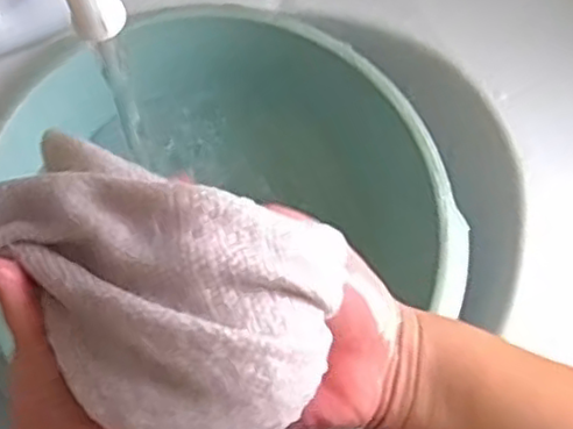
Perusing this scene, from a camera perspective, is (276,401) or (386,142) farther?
(386,142)

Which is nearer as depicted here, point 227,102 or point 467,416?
point 467,416

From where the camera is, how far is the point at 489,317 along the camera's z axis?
1.559 feet

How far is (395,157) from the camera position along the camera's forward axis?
533mm

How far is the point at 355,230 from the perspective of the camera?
1.811ft

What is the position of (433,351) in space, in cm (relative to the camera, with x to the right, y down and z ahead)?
(6.2, 5.9, 34.4)

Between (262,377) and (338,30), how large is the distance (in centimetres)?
29.7

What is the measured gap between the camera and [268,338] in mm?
292

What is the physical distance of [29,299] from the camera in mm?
313

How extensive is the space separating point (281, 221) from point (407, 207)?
0.24 metres

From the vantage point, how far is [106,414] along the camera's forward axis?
300 millimetres

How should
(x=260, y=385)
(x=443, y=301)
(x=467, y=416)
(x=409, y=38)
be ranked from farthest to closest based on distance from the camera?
(x=409, y=38), (x=443, y=301), (x=467, y=416), (x=260, y=385)

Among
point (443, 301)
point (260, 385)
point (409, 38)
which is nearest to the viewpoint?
point (260, 385)

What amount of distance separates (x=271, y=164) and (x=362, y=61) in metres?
0.10

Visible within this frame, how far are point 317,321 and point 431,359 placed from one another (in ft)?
0.20

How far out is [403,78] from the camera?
50.7 centimetres

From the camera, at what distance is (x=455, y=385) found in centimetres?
33.6

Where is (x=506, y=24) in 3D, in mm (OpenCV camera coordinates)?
(141, -125, 548)

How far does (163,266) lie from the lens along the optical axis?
0.29 meters

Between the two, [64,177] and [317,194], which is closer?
[64,177]

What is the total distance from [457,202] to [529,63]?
0.394ft

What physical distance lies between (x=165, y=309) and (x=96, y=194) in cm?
5.7

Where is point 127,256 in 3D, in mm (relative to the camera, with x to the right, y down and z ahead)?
(-62, 16, 294)
